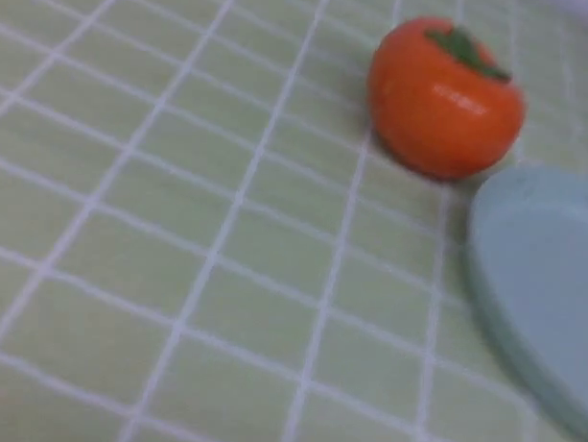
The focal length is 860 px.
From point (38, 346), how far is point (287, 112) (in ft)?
0.612

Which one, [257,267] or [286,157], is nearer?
[257,267]

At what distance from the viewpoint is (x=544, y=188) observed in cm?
44.0

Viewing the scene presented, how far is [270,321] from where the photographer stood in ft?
1.007

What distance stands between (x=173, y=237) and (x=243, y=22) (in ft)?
0.601

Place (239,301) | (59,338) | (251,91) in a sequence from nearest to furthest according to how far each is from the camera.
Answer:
(59,338) < (239,301) < (251,91)

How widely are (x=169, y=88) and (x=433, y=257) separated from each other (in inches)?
5.40

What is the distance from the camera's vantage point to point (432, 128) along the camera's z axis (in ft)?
1.316

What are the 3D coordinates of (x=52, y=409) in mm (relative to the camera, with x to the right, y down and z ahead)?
(-66, 52, 250)

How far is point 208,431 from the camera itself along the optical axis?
264mm

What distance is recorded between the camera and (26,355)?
0.260 m

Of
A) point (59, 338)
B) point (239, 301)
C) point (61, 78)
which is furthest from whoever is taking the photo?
point (61, 78)

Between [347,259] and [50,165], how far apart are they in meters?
0.116

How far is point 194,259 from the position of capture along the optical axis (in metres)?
0.315

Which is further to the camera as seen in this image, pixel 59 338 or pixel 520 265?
pixel 520 265

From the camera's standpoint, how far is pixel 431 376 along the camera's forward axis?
31.9 cm

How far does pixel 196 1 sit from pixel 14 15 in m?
0.104

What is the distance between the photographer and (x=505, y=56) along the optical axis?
0.587m

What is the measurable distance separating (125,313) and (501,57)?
1.261 ft

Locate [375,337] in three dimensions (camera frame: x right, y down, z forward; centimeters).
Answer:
(3.0, 4.4, 32.2)

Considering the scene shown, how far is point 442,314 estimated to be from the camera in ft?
1.144

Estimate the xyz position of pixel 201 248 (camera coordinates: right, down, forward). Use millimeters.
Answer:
(-33, 10, 320)

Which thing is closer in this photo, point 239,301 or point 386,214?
point 239,301
